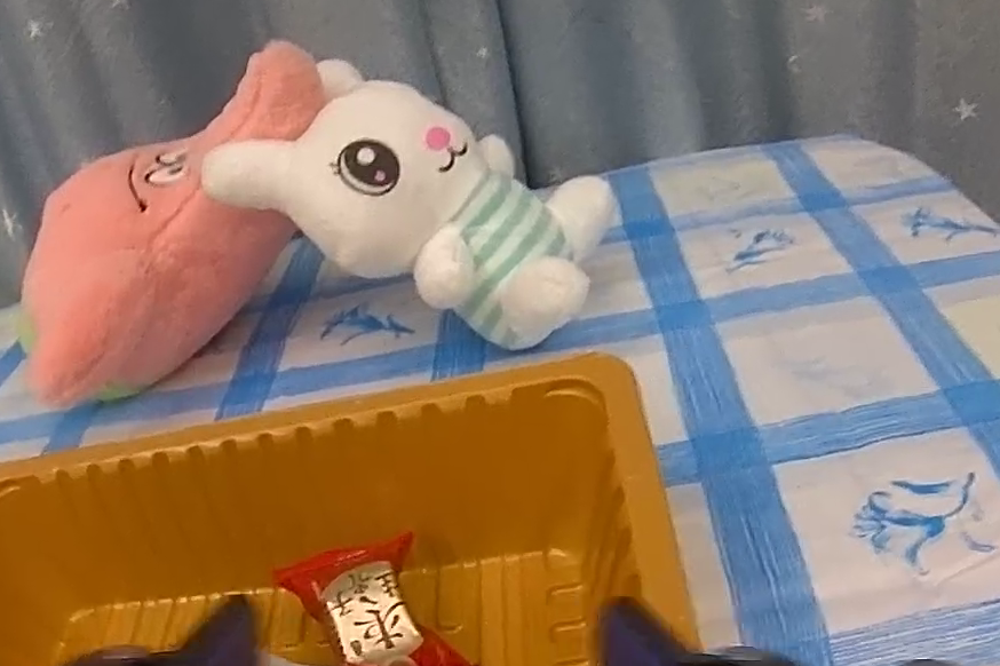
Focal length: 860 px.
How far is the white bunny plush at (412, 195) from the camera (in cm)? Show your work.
Actual size: about 15.0 cm
Endpoints: (295, 140), (589, 280)
Apparent size = sqrt((589 - 295)^2 + (280 - 140)^2) = 326 px
Distance = focal length * actual size / apparent size = 860 * 15.0 / 326 = 39.6 cm
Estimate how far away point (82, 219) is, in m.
0.43
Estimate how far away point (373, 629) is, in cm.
25.8
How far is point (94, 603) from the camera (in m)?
0.34
